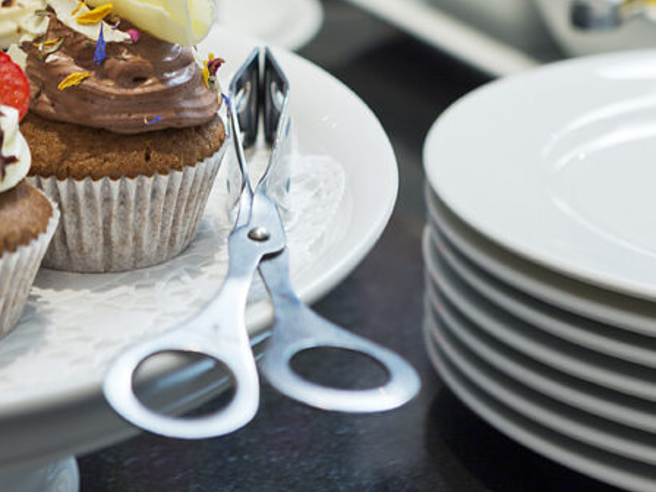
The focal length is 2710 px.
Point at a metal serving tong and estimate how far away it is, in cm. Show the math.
Position in the image: (233, 293)
Edges: (242, 425), (267, 47)
Size in the image = sqrt((267 - 242)^2 + (425 - 47)^2) = 379 px
Actual size ≈ 9.5 cm
Distance from the camera = focal length * actual size / size in the image = 2710 * 9.5 / 379 = 67.9 cm
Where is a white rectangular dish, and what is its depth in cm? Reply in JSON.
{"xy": [401, 0], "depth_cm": 101.4}
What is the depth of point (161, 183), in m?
0.736
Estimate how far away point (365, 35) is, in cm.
101.6
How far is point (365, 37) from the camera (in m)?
1.014
